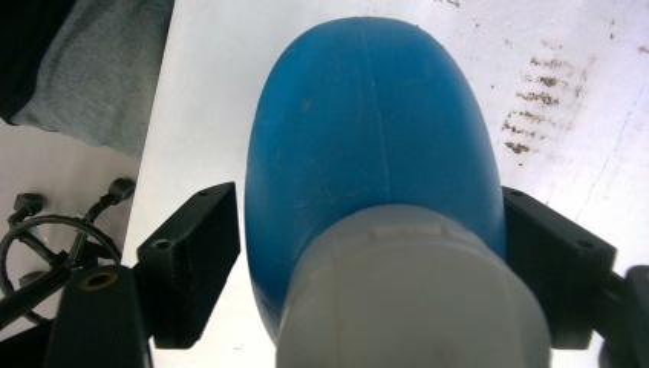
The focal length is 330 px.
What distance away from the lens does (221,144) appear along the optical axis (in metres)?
0.22

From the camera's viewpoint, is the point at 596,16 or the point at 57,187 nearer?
the point at 596,16

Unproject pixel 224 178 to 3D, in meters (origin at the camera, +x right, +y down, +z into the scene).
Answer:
(-0.067, -0.003, 0.226)

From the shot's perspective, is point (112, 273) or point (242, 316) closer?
point (112, 273)

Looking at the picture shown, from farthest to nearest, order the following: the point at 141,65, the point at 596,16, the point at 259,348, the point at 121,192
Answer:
1. the point at 121,192
2. the point at 141,65
3. the point at 259,348
4. the point at 596,16

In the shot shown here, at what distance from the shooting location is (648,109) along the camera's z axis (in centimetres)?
21.7

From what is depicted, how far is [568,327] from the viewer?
71 mm

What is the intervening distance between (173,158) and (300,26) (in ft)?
0.39

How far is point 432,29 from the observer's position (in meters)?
0.21

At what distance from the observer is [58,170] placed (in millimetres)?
838

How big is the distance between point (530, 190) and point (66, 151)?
993mm

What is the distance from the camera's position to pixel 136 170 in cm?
83.6

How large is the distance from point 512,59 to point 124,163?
2.881ft

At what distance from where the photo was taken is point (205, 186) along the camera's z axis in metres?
0.23

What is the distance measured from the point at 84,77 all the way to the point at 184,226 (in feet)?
0.97

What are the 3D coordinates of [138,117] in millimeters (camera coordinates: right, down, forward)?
(-172, -61, 307)

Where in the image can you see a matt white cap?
(414, 299)

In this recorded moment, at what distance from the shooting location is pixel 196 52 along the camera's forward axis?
20.9 cm
